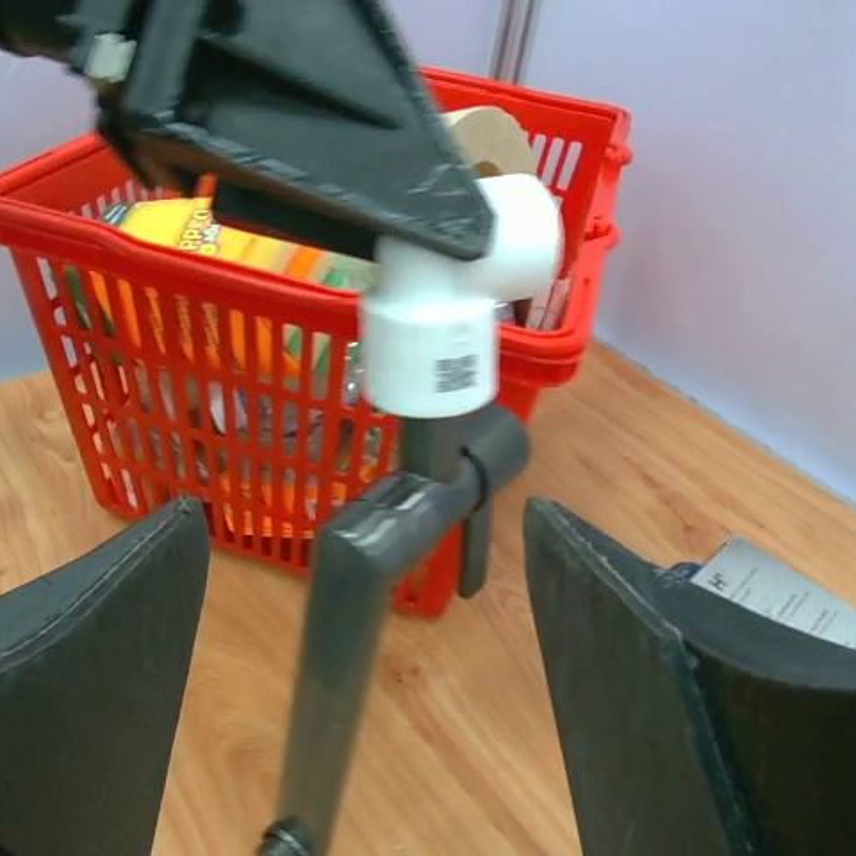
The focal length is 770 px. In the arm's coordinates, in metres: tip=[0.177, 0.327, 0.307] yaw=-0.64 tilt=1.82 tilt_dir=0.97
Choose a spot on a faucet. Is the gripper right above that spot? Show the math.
Faucet: pixel (355, 607)
Spot straight below the gripper: below the image
Offset right in the image: about 0.007 m
Offset up in the image: about 0.024 m
Image right, in the arm's axes = (cos(yaw), sin(yaw)) = (cos(-0.64), sin(-0.64)) = (0.802, -0.597)
Image up, in the arm's axes = (-sin(yaw), cos(yaw)) = (0.597, 0.802)
Move = offset right * image right + offset up * image up = 0.007 * (0.802, -0.597) + 0.024 * (0.597, 0.802) = (0.020, 0.015) m
Goal = tip + move = (0.177, 0.327) + (0.020, 0.015) = (0.197, 0.342) m
Length of the move = sqrt(0.020^2 + 0.015^2) = 0.025 m
Lined up (within 0.02 m)? 0.025 >= 0.02, so no
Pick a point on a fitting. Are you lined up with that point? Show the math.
Fitting: pixel (448, 304)
Spot straight below the gripper: below the image
Offset right in the image: about 0.023 m
Offset up in the image: about 0.062 m
Image right, in the arm's axes = (cos(yaw), sin(yaw)) = (cos(-0.64), sin(-0.64)) = (0.802, -0.597)
Image up, in the arm's axes = (-sin(yaw), cos(yaw)) = (0.597, 0.802)
Move = offset right * image right + offset up * image up = 0.023 * (0.802, -0.597) + 0.062 * (0.597, 0.802) = (0.055, 0.036) m
Goal = tip + move = (0.177, 0.327) + (0.055, 0.036) = (0.232, 0.363) m
Length of the move = sqrt(0.055^2 + 0.036^2) = 0.066 m
Lined up (within 0.02 m)? 0.066 >= 0.02, so no
